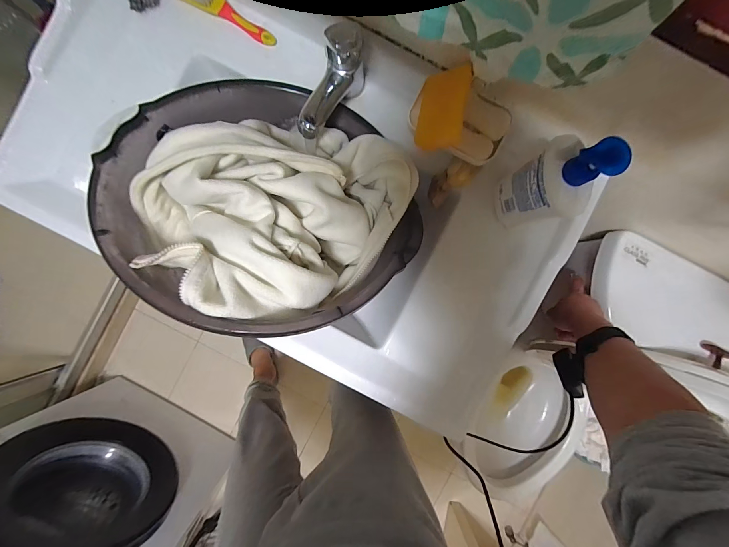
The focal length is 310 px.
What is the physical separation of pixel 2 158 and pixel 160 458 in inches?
37.49

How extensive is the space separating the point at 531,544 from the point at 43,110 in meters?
1.877

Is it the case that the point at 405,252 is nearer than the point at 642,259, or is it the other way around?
the point at 405,252

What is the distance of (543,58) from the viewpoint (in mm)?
140

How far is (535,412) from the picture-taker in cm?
99.7

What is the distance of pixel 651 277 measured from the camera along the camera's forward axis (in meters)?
0.579

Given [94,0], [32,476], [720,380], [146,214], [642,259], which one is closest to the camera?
[146,214]

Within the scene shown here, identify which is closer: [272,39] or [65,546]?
[272,39]

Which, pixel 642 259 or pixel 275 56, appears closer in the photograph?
pixel 275 56

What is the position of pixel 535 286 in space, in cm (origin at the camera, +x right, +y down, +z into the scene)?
(25.0, 2.0, 44.8)

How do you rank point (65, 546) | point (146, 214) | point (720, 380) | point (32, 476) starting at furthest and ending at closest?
point (65, 546) > point (32, 476) > point (720, 380) > point (146, 214)

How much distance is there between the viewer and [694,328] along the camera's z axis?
1.889ft

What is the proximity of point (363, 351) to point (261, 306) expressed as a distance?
7.96 inches

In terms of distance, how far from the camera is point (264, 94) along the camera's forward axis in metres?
0.459

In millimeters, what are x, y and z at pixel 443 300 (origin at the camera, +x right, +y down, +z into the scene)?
(124, 42, 483)

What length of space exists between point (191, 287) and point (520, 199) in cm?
40.7

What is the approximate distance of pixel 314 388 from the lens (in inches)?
52.00

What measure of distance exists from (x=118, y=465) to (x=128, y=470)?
33 mm

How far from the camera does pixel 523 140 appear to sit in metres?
0.465

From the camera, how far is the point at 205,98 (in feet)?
1.400

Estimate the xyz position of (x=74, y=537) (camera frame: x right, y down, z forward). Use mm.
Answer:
(-954, 867, 1011)

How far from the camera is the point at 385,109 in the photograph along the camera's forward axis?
0.478 m

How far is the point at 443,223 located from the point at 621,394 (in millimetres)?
310
